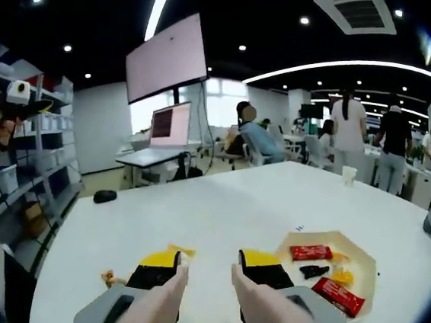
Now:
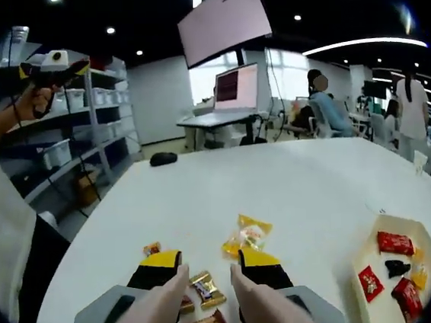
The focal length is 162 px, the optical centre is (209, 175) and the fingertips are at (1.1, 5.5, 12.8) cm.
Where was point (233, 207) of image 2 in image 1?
[165, 238]
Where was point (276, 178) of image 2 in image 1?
[202, 211]
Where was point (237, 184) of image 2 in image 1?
[168, 219]
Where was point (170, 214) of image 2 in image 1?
[116, 247]
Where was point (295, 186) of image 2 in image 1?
[218, 216]
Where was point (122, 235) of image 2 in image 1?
[81, 265]
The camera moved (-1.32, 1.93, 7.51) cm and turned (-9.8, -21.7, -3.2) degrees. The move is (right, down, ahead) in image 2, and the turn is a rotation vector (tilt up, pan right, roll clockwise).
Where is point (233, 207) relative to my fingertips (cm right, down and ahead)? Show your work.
Same point in image 1: (165, 238)
Lens distortion: small
Corrected for the turn = (165, 238) rotated by (9.8, 21.7, 3.2) degrees = (226, 205)
Parallax in x = 226 - 233 = -7 px, too small to triangulate
Estimated depth: about 27.1 cm
Right of the camera = (x - centre x) * depth / focal length = (233 - 209) * 27.1 / 162 = 4.0 cm
Down from the camera = (y - centre y) * depth / focal length = (207 - 175) * 27.1 / 162 = 5.4 cm
From the fingertips = (right, down, depth) - fingertips = (4.0, 5.4, 27.1) - (1.1, 5.5, 12.8) = (2.9, -0.1, 14.3) cm
If I closed now, would that point be between the fingertips? no
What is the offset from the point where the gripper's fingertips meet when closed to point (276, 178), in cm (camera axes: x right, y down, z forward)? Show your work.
Same point in image 1: (202, 211)
Lens distortion: too large to triangulate
Estimated depth: about 33.9 cm
Right of the camera: about 15.0 cm
Down from the camera: about 0.7 cm
From the fingertips = (right, down, depth) - fingertips = (15.0, 0.7, 33.9) - (1.1, 5.5, 12.8) = (13.9, -4.8, 21.1) cm
If I closed now, would that point be between the fingertips? no
